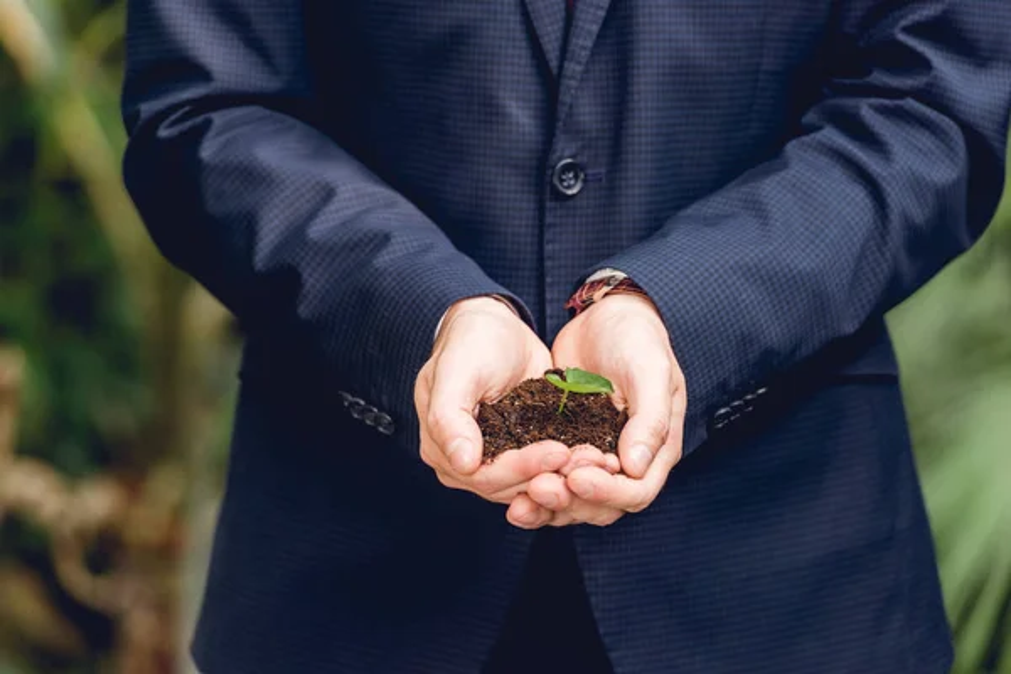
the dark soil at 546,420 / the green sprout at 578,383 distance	0.04 m
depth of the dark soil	1.25 m
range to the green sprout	1.22 m
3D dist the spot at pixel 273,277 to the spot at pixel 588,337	0.21 m
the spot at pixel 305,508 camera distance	1.39 m
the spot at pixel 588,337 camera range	1.27 m
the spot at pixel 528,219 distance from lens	1.35 m
